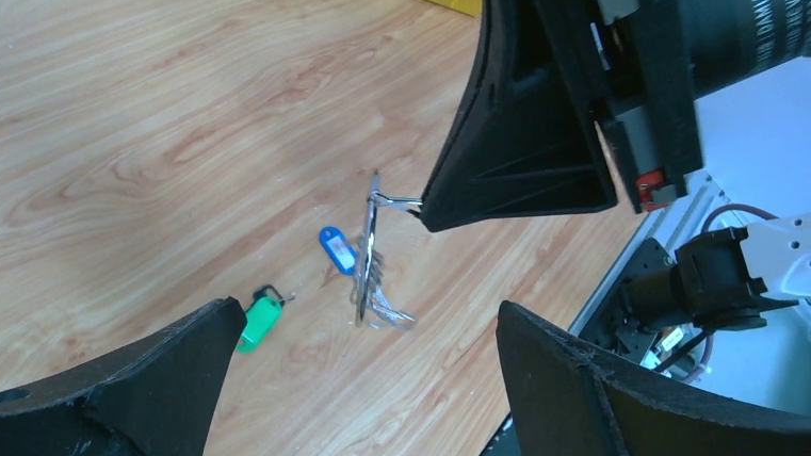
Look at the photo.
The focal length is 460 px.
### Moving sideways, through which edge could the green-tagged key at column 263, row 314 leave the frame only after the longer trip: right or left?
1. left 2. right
2.

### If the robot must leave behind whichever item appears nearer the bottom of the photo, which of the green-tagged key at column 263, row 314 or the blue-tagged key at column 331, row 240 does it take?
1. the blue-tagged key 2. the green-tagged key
1.

